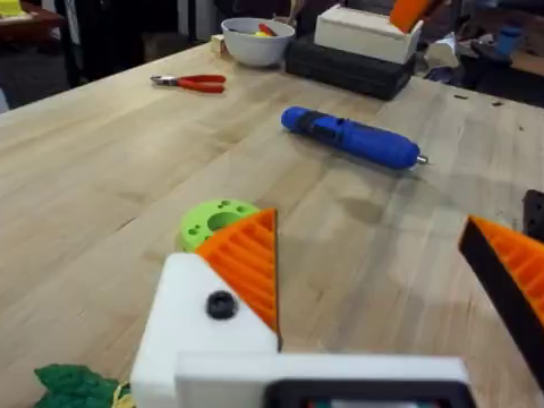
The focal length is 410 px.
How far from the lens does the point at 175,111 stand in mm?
661

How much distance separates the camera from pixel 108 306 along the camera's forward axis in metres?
0.341

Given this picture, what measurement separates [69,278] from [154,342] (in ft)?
0.929

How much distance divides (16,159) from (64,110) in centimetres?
14.5

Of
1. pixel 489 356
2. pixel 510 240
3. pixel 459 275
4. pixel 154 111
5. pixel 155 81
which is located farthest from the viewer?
pixel 155 81

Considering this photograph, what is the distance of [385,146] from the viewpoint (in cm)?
55.3

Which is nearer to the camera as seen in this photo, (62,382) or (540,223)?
(62,382)

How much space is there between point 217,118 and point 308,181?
21.1 centimetres

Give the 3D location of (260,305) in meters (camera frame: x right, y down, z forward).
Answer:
(-0.004, 0.035, 0.144)

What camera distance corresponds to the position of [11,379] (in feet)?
0.935

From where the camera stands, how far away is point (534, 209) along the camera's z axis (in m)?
0.505

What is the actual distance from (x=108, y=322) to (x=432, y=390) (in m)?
0.287

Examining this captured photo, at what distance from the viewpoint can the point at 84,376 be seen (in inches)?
10.62

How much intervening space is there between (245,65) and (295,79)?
12.0 cm

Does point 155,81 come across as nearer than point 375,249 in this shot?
No

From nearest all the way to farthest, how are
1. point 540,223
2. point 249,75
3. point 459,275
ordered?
point 459,275 → point 540,223 → point 249,75

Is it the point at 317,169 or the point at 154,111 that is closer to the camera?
the point at 317,169

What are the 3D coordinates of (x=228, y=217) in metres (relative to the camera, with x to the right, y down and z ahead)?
(-0.045, 0.014, 0.428)

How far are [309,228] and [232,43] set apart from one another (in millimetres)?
526

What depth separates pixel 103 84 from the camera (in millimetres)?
718

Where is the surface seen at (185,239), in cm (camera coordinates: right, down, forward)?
(-8.2, 3.4, 39.0)

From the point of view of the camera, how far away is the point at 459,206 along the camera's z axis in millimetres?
517

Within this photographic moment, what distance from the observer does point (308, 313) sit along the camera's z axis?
357 mm
